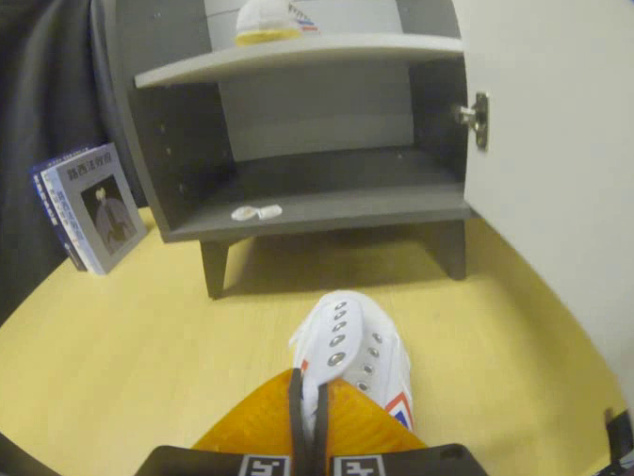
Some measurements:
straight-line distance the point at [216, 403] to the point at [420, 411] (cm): 19
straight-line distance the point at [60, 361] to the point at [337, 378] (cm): 41
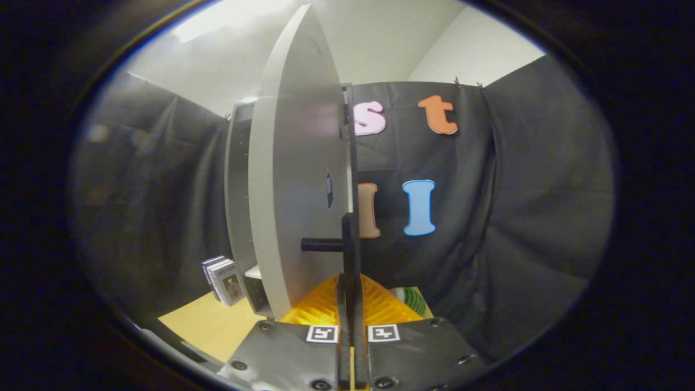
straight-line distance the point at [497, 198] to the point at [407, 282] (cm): 72
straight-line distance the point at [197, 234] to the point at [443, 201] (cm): 135
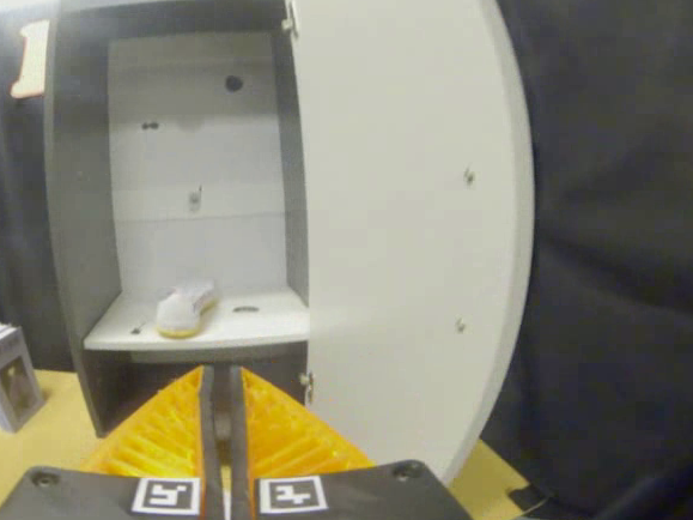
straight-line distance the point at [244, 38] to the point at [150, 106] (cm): 28
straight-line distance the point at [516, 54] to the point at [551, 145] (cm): 33
